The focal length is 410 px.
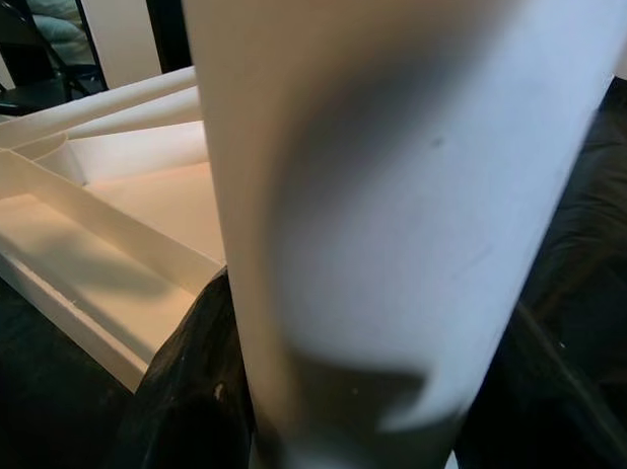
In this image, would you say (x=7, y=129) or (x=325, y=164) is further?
(x=7, y=129)

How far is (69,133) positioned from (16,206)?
0.223 ft

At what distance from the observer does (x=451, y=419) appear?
0.062 meters

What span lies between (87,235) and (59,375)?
0.082 meters

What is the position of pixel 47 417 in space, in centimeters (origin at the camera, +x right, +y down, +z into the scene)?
(-9.2, 6.4, 14.2)

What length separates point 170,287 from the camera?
6.90 inches

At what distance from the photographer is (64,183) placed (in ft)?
0.722

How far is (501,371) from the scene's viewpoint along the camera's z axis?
6.0cm

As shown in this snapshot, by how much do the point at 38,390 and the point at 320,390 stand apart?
0.143 metres

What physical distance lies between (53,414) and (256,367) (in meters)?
0.124

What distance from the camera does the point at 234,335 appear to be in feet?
0.215

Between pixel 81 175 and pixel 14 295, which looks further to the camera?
pixel 81 175

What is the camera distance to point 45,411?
144 millimetres

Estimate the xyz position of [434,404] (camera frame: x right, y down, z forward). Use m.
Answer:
(0.017, 0.024, 0.058)

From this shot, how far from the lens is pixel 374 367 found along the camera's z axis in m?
0.054

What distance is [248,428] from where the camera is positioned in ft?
0.216

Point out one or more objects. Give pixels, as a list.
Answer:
- leg (391,193)

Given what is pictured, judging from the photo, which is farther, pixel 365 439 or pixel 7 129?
pixel 7 129
